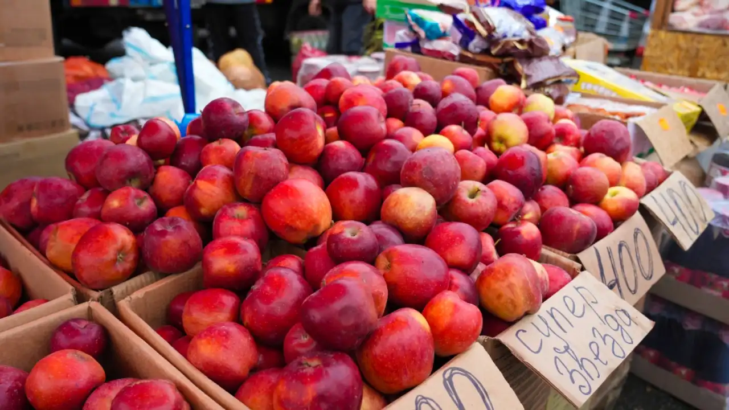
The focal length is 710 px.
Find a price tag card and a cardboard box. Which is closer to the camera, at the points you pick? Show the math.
Price tag card: pixel (577, 337), depth: about 78.6 cm
Cardboard box: pixel (427, 392), depth: about 67.1 cm
Comparison: 67.1 < 78.6
Closer to the camera: cardboard box
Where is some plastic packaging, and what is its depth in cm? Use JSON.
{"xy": [509, 33], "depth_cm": 148.4}
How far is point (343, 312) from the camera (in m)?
0.65
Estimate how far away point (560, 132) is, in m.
1.18
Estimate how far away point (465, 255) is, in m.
0.80
